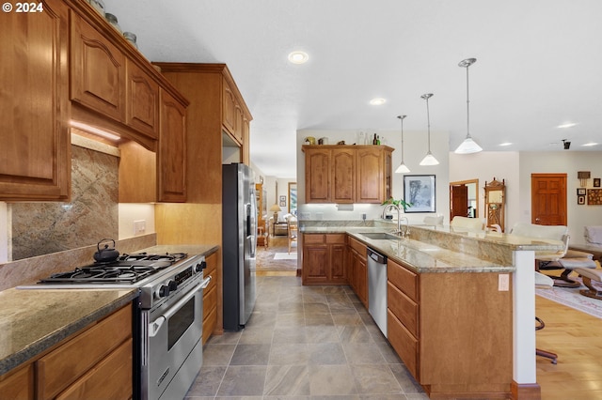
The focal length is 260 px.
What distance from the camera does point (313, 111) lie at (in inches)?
150

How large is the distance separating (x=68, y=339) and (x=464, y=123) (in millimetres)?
5445

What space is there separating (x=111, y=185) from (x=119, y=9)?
4.24 feet

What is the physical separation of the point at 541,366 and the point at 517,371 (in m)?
0.66

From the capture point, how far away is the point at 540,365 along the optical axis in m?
2.09

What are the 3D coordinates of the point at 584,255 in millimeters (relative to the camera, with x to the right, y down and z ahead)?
(4570, 902, 4160)

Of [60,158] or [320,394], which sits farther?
[320,394]

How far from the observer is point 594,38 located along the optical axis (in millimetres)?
2191

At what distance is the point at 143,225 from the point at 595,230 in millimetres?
7958

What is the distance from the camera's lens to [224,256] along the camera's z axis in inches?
103

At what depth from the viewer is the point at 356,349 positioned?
7.60ft

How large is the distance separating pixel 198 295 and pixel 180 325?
11.3 inches

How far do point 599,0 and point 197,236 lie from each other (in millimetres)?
3646

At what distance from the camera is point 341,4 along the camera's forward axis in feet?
5.88

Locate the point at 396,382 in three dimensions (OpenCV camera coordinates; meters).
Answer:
(0.70, 1.34, 1.90)

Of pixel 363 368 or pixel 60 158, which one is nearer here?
pixel 60 158

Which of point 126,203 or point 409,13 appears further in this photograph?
point 126,203

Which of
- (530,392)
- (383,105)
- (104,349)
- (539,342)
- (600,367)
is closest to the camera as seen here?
(104,349)

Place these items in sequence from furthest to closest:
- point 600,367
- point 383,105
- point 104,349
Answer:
point 383,105 → point 600,367 → point 104,349

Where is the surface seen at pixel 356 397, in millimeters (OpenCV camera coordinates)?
(382, 1350, 1761)

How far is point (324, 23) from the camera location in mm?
1978

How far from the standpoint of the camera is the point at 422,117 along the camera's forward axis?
13.7 ft

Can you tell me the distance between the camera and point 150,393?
1.33m
